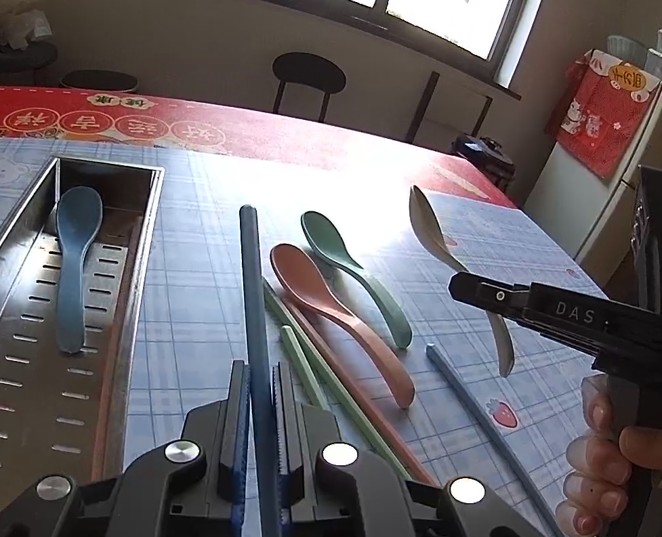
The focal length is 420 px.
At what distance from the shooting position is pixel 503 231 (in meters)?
0.60

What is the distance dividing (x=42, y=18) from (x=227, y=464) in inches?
45.70

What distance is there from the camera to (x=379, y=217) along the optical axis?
0.47 meters

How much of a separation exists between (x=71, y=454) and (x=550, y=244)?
719 mm

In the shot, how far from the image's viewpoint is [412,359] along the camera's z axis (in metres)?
0.30

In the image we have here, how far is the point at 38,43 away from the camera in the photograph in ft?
2.53

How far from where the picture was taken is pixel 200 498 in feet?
0.22

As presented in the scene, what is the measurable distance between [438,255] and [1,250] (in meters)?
0.27

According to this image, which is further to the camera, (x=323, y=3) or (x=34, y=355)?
(x=323, y=3)

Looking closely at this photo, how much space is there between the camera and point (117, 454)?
0.13 meters

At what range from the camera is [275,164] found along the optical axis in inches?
19.25

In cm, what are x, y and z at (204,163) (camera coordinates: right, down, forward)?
(-13.5, -11.5, 43.0)

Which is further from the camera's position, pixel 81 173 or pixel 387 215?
pixel 387 215

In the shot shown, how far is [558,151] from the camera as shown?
70.47 inches

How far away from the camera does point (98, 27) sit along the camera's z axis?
0.95m

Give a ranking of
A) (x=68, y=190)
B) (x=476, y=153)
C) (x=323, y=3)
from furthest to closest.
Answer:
(x=476, y=153), (x=323, y=3), (x=68, y=190)

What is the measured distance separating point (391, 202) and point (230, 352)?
0.34 metres

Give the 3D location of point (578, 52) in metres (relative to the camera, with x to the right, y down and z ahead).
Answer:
(1.320, -1.064, 1.646)

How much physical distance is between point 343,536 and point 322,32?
4.805ft

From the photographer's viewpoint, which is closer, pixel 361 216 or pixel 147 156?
pixel 147 156

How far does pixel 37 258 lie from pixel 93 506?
0.24 m

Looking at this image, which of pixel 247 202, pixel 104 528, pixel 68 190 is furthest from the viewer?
pixel 247 202

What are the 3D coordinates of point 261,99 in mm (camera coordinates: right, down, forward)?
(-223, -575, 1327)
